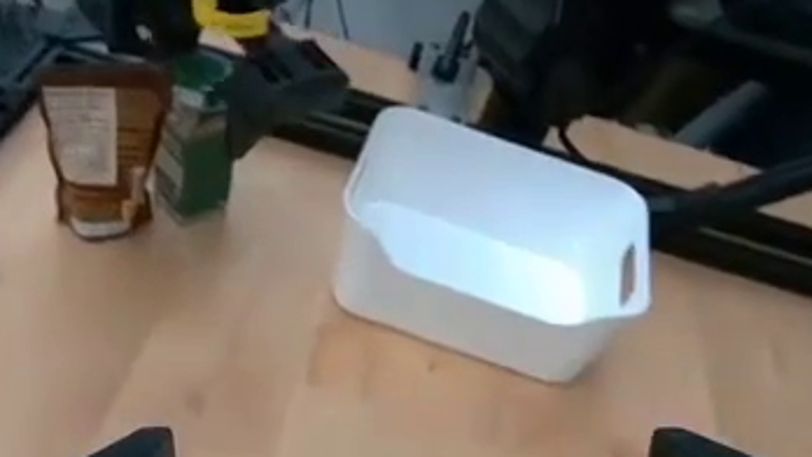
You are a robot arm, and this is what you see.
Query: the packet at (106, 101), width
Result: 2.4 inches
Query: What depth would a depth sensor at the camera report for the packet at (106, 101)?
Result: 17.2 inches
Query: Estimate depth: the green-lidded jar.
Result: 19.2 inches
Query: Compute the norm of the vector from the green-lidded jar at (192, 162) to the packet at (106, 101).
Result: 2.7 inches
